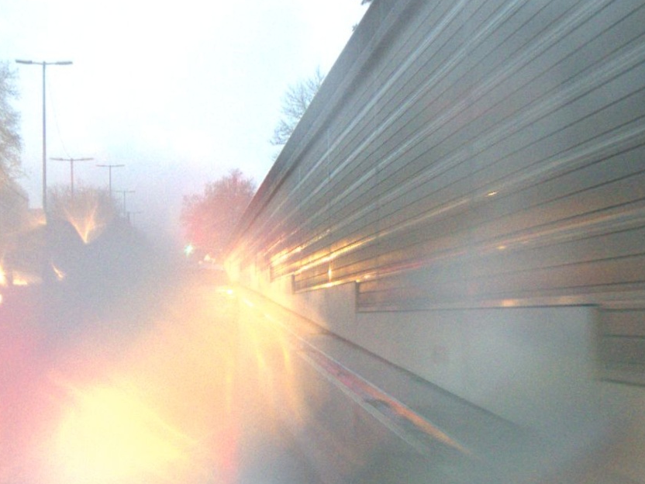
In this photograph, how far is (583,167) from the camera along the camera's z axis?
31.4ft

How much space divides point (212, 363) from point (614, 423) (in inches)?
632

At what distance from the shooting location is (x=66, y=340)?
208ft

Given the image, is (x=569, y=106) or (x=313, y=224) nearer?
(x=569, y=106)

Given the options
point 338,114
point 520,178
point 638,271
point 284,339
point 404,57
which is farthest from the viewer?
point 284,339

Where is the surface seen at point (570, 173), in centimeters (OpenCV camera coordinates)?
(189, -50, 981)

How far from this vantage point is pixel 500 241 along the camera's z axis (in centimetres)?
1192

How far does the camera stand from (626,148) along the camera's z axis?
28.4 feet

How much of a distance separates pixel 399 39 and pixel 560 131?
721cm

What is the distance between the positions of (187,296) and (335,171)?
371 centimetres

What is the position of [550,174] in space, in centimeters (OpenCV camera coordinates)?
(183, -51, 1029)

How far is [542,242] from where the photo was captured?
10.6 m

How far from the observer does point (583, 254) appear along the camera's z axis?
30.9 ft

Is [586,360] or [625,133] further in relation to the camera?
[586,360]

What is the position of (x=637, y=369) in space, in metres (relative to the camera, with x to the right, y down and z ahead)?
(2.08, 0.81, 8.52)

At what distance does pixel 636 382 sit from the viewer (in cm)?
851

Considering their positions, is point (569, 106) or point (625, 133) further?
point (569, 106)

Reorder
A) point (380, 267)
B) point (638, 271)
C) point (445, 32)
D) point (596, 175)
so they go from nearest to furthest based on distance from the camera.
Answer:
1. point (638, 271)
2. point (596, 175)
3. point (445, 32)
4. point (380, 267)

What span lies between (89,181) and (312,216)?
3906cm

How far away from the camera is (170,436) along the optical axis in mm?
23948

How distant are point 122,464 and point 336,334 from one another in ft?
49.1

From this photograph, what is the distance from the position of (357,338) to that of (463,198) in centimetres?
792

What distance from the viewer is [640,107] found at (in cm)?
841
